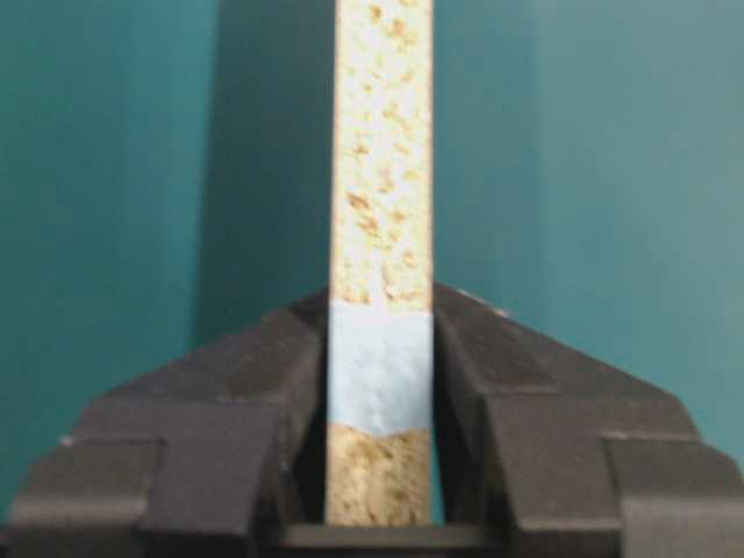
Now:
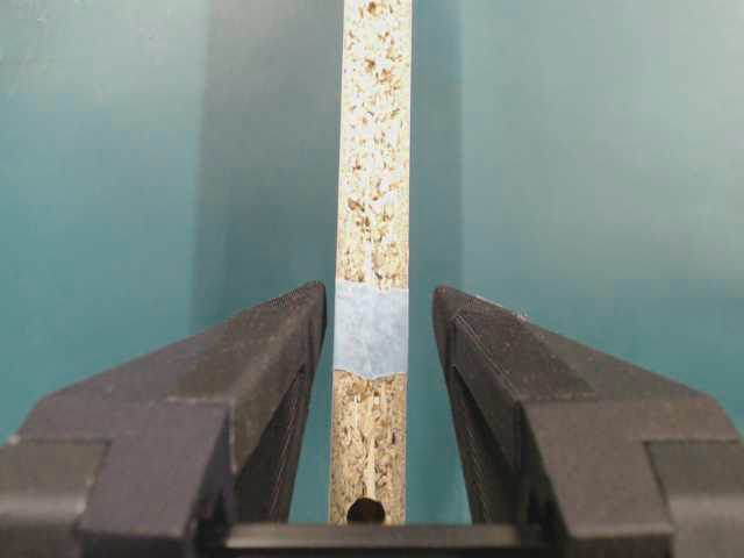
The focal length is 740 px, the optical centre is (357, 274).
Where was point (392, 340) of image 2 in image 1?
moved
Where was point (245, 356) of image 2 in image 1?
on the gripper
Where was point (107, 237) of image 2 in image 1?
out of view
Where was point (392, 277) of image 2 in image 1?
moved
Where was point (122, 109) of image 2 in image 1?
out of view
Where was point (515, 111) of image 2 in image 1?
out of view
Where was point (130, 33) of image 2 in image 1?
out of view
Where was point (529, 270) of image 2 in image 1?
out of view
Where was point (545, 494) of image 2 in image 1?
on the gripper
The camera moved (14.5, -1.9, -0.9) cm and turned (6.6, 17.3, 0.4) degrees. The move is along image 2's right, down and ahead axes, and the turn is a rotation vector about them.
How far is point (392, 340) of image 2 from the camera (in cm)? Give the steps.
Match in image 1: it moved, so can't triangulate
Depth by eye ≈ 14.8 cm
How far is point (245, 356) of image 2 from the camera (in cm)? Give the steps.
Match in image 1: it moves with the camera, so can't triangulate
Depth by eye ≈ 9.7 cm
